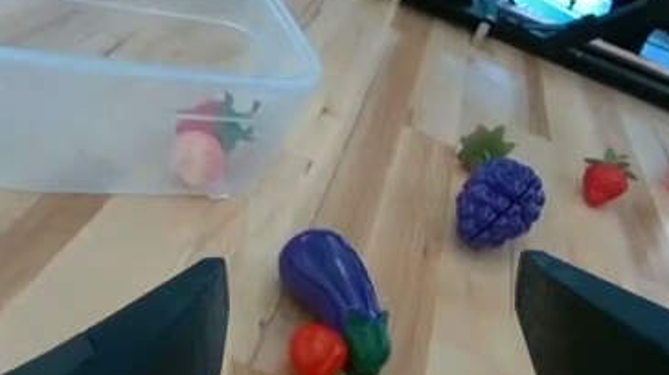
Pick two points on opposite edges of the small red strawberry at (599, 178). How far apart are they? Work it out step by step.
Real size ≈ 3.7 cm
Edges: (582, 187), (627, 165)
Apparent size = √((627 − 582)² + (187 − 165)²) = 50 px
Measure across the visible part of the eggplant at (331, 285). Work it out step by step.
Real size ≈ 7.1 cm
Edges: (295, 236), (386, 360)
Apparent size = √((386 − 295)² + (360 − 236)²) = 154 px
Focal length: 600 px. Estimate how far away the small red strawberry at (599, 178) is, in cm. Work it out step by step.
Depth = focal length × real size ÷ apparent size = 600 × 3.7 ÷ 50 = 44.4 cm
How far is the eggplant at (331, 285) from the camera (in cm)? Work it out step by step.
Depth = focal length × real size ÷ apparent size = 600 × 7.1 ÷ 154 = 27.7 cm
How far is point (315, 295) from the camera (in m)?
0.273
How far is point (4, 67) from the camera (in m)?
0.225
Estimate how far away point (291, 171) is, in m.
0.370
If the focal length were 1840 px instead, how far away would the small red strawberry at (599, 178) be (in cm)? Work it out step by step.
Depth = focal length × real size ÷ apparent size = 1840 × 3.7 ÷ 50 = 136.2 cm
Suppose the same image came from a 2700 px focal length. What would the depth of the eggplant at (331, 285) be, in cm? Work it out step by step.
Depth = focal length × real size ÷ apparent size = 2700 × 7.1 ÷ 154 = 124.5 cm
